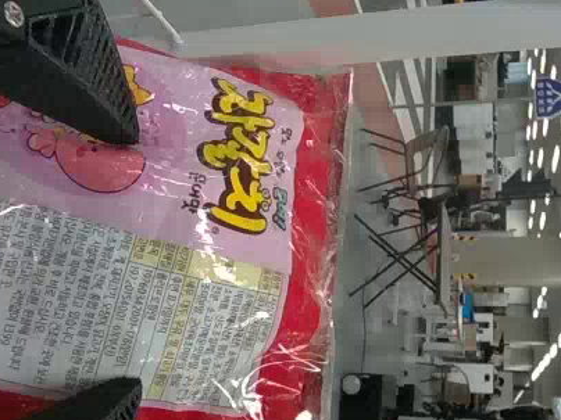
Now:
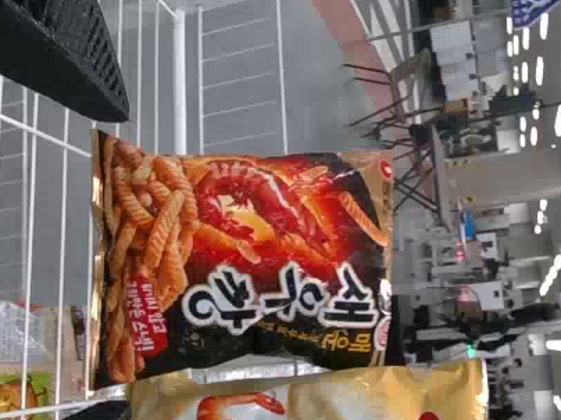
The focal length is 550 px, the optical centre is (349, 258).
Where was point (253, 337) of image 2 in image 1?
out of view
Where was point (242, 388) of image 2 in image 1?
out of view
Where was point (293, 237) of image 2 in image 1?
out of view
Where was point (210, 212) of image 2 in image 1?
out of view
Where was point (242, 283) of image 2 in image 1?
out of view
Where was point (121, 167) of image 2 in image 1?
out of view
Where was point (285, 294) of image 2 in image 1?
out of view
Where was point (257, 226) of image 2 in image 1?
out of view
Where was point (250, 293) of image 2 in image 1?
out of view
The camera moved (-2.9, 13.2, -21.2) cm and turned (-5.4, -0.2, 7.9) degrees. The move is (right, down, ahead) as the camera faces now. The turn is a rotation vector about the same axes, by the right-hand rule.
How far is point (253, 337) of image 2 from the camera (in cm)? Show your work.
Match in image 1: out of view, so can't triangulate
Depth by eye ≈ 36.1 cm
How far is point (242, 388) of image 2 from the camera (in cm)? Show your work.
Match in image 1: out of view, so can't triangulate
Depth by eye ≈ 35.6 cm
